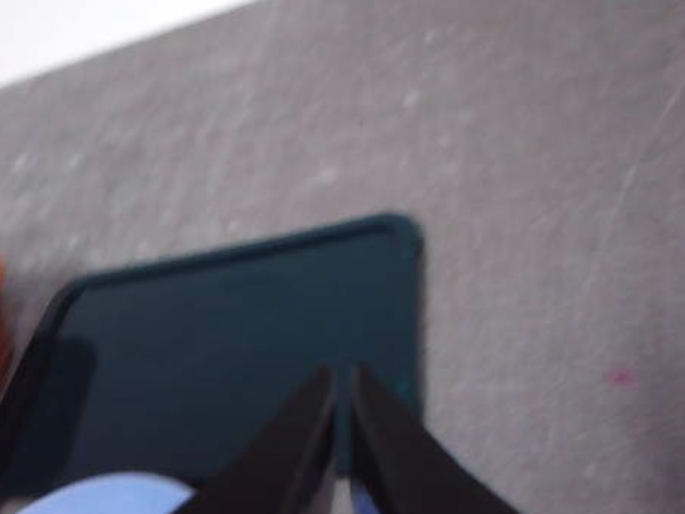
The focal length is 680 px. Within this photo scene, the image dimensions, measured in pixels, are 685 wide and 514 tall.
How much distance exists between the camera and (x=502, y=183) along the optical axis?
40.1 cm

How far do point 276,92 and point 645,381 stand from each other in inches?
15.23

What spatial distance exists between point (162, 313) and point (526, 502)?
247 millimetres

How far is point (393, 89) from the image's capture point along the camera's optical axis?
51.0 centimetres

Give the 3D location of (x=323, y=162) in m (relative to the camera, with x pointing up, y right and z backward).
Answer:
(0.067, -0.014, -0.479)

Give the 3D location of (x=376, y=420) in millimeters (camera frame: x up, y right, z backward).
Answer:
(-24, 5, -101)

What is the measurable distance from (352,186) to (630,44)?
0.205 meters

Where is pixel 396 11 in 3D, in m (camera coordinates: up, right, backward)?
(0.217, 0.048, -0.589)

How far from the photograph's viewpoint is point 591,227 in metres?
0.357

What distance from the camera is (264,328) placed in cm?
38.6

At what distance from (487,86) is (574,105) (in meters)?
0.069

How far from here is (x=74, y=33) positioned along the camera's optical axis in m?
0.780

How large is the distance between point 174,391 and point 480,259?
184 mm

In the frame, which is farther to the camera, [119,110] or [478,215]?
[119,110]

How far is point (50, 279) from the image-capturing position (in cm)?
50.8

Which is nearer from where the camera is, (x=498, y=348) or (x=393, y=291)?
(x=498, y=348)

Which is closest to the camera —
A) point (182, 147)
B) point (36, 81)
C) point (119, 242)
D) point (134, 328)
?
point (134, 328)

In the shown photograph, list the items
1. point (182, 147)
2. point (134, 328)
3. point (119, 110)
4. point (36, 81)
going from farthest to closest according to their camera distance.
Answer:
1. point (36, 81)
2. point (119, 110)
3. point (182, 147)
4. point (134, 328)

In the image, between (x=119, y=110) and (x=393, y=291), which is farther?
(x=119, y=110)

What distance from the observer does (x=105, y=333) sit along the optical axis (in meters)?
0.439

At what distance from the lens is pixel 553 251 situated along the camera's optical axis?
13.99 inches

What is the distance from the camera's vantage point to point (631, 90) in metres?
0.413

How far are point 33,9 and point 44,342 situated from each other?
0.482m
